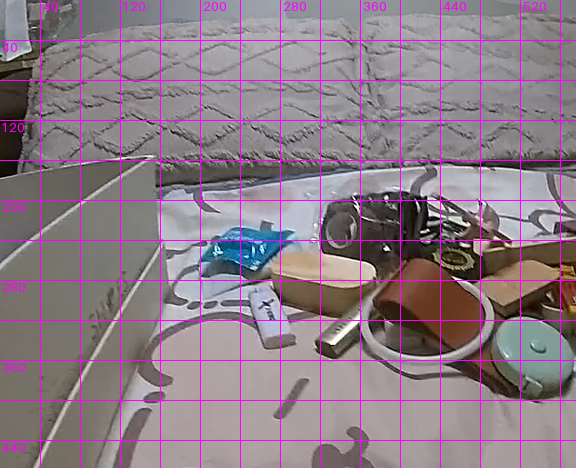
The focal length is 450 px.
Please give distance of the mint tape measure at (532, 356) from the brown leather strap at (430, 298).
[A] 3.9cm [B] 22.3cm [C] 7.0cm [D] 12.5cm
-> C
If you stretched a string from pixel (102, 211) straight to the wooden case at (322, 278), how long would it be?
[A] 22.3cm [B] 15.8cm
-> B
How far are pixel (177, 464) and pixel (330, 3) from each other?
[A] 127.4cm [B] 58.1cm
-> A
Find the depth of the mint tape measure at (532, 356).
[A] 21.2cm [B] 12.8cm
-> A
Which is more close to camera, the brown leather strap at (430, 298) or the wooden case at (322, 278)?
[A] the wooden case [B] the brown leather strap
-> B
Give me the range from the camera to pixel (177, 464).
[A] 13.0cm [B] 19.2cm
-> B
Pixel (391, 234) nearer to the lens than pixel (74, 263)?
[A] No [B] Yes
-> A
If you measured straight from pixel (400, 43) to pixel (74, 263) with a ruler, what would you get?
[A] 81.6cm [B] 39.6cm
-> A
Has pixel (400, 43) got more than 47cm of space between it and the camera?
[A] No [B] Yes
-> B
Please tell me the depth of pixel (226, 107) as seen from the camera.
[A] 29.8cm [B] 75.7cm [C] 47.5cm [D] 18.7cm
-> B
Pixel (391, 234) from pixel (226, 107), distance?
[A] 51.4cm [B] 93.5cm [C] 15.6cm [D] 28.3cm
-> A
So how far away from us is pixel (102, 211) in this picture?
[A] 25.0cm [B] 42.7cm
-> A
